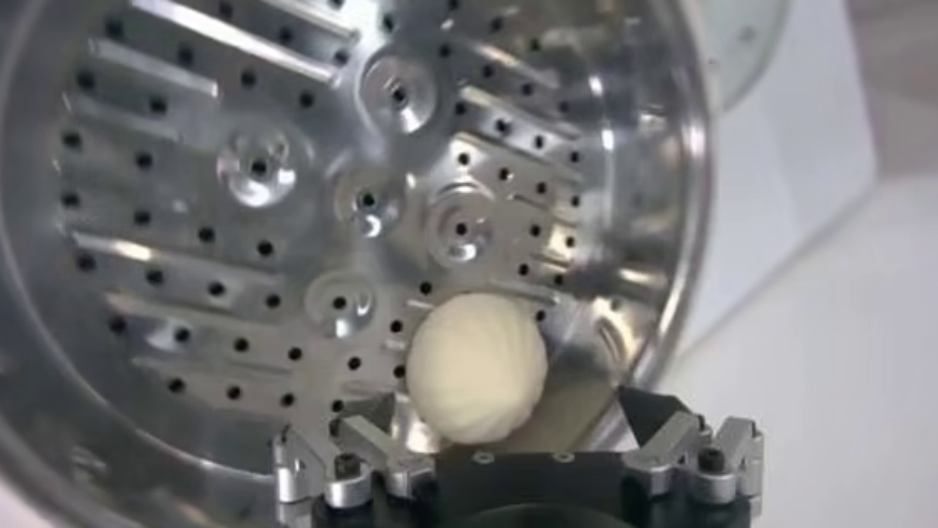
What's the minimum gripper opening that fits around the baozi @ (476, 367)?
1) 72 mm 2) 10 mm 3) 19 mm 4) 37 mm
1) 72 mm

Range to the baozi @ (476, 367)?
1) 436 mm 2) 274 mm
2) 274 mm

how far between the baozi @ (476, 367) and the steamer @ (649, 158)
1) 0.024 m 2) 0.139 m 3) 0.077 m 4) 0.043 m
2) 0.139 m

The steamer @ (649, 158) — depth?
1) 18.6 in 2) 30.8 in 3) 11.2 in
3) 11.2 in

